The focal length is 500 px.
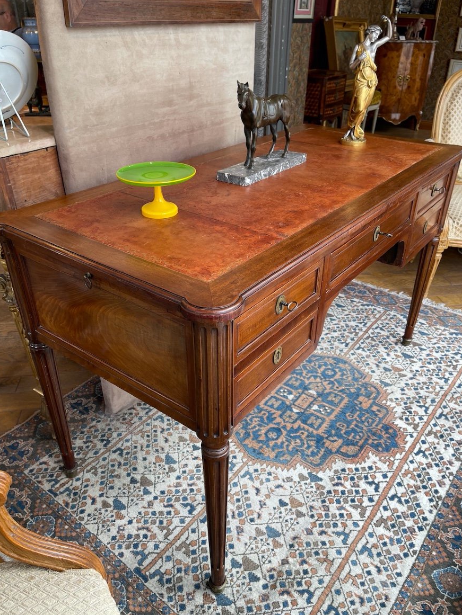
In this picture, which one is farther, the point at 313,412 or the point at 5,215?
the point at 313,412

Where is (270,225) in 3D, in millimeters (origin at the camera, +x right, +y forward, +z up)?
(107, 1356, 222)

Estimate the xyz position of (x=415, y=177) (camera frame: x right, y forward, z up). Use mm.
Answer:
(653, 1760, 460)

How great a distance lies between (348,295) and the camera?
10.4 feet

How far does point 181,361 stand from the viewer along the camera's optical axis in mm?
1146

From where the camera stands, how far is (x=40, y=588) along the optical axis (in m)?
0.91

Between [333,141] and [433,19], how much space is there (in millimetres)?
5702

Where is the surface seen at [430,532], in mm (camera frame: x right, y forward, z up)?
(671, 1674, -756)

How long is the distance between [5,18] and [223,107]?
49.4 inches

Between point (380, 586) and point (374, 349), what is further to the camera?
point (374, 349)

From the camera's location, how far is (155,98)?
6.25 ft

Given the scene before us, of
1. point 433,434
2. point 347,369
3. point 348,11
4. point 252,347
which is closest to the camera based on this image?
point 252,347

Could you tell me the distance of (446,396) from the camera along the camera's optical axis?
230 centimetres

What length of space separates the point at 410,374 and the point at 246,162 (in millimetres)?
1374

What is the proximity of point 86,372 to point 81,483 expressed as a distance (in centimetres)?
72

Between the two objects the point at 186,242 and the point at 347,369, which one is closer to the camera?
the point at 186,242

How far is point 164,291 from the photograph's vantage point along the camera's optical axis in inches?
41.3

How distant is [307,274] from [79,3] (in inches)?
42.1

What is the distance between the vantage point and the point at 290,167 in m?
1.83

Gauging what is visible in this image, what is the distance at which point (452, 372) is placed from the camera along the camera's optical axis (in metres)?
2.46

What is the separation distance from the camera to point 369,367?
8.17 ft

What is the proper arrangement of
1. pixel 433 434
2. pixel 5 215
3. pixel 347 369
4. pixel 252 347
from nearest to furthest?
pixel 252 347 < pixel 5 215 < pixel 433 434 < pixel 347 369

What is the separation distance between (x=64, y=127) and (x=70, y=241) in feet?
1.90
